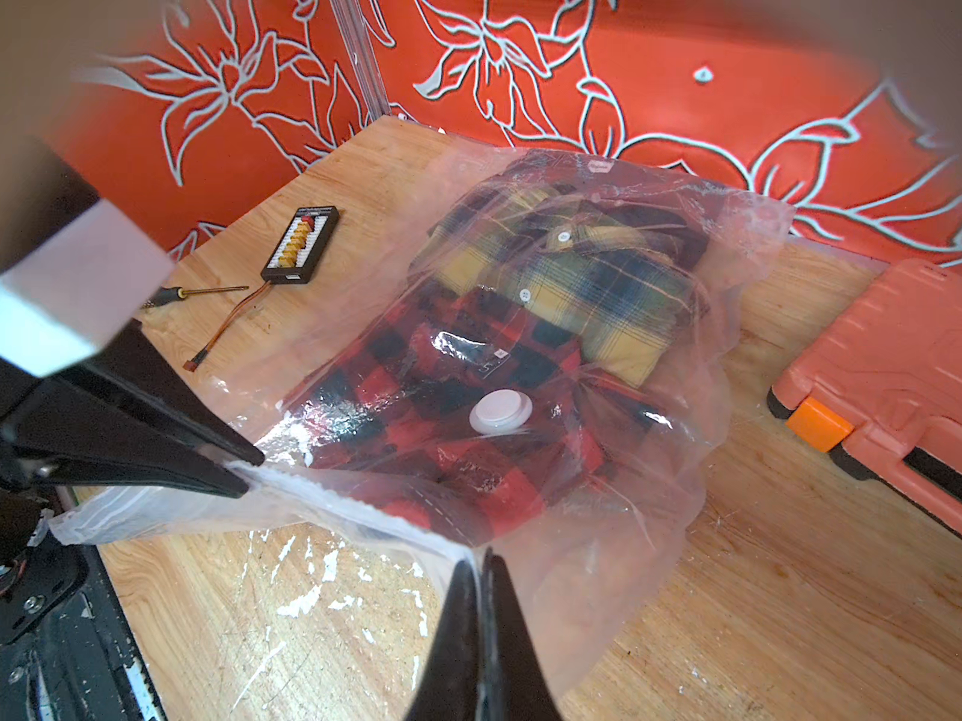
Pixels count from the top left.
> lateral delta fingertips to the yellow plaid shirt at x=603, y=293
For the fingers to line up with the yellow plaid shirt at x=603, y=293, the hand should shift 11.4 cm to the right.
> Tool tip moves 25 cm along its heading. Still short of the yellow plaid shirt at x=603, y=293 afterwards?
yes
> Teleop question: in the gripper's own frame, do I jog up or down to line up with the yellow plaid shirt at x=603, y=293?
For pointing at the yellow plaid shirt at x=603, y=293, the required vertical shift in the gripper's frame is down.
